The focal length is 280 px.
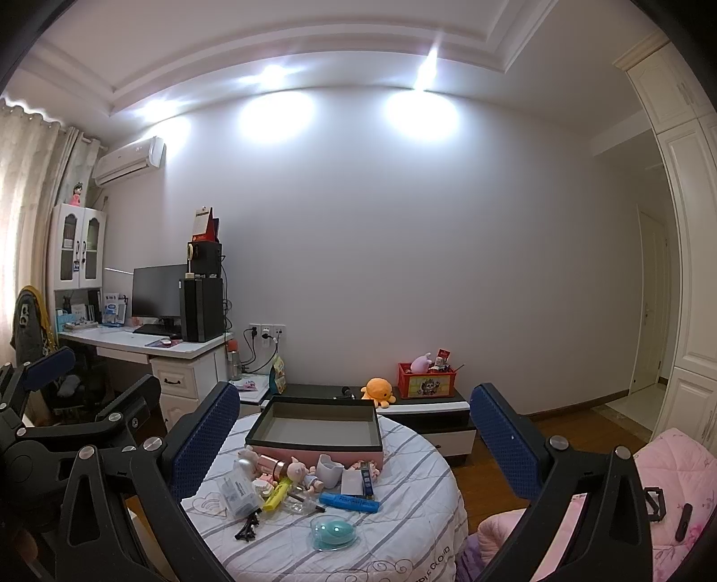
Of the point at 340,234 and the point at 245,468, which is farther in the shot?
the point at 340,234

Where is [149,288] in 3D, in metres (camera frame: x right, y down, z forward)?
(-1.422, -0.129, 1.548)

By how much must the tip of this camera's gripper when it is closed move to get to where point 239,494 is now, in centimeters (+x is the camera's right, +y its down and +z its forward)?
(-18.2, 26.4, 20.8)

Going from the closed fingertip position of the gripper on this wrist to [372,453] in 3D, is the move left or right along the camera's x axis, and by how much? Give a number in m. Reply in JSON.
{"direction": "right", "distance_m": 0.037}

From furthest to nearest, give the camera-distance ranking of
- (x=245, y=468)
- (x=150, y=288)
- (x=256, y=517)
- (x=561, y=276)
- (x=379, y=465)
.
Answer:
(x=561, y=276)
(x=150, y=288)
(x=379, y=465)
(x=245, y=468)
(x=256, y=517)

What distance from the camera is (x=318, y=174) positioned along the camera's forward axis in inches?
65.24

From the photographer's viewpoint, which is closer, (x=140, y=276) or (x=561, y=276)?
(x=140, y=276)

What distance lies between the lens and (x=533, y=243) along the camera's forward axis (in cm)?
169.2

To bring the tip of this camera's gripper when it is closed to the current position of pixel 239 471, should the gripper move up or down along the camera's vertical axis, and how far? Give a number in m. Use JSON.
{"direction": "down", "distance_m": 0.250}

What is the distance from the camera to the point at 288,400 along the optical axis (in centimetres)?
70.9

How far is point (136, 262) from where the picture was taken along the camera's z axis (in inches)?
67.07

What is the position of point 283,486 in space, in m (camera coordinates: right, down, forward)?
(-0.122, 0.318, 0.402)

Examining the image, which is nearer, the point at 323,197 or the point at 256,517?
the point at 256,517

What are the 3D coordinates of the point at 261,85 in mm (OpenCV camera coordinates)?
(-688, -1660, 1497)

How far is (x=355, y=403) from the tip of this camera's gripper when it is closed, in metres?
0.627

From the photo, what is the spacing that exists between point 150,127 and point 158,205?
0.920 meters

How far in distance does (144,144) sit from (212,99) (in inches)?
26.26

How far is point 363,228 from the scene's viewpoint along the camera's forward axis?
1686mm

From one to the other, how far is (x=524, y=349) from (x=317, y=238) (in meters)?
1.671

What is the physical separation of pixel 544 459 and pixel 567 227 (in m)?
2.434

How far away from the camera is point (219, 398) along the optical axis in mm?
96

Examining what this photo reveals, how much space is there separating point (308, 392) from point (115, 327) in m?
1.692

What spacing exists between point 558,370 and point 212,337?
2.567 m

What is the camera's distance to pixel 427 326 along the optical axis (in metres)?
1.736

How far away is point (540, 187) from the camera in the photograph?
1.654 metres

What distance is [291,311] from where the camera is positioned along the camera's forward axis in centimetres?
172.5

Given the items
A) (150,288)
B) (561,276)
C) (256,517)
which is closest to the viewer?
(256,517)
